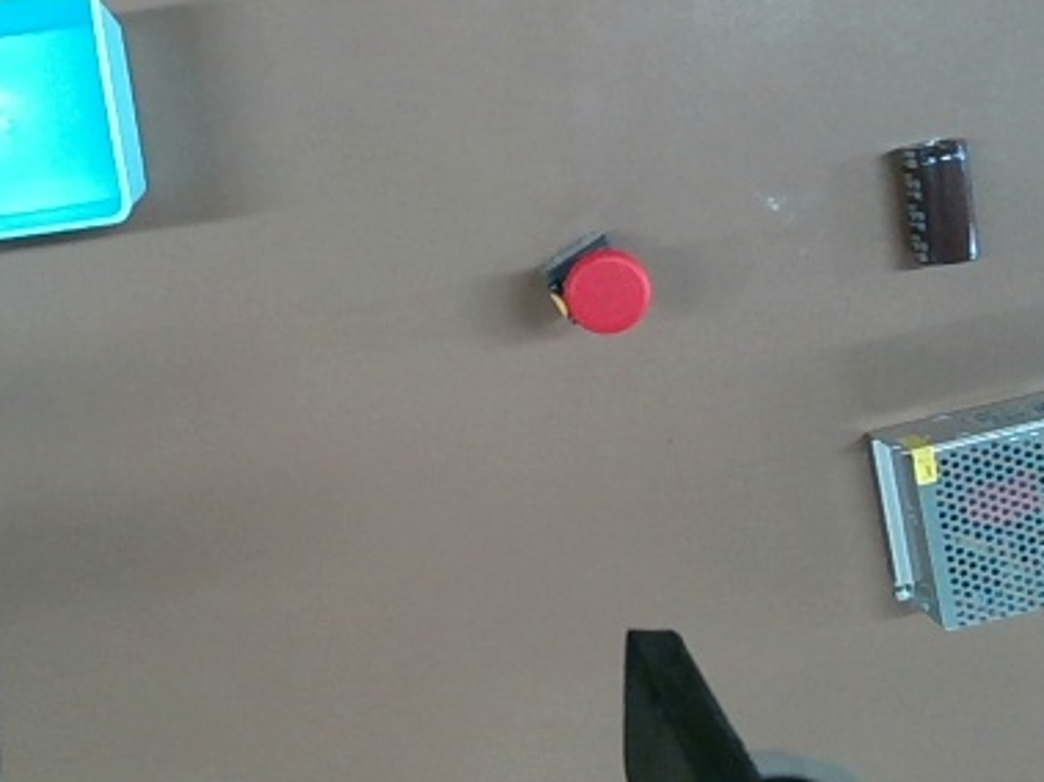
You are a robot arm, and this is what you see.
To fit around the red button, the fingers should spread 1.5 inches.
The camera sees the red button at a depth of 19.0 inches.
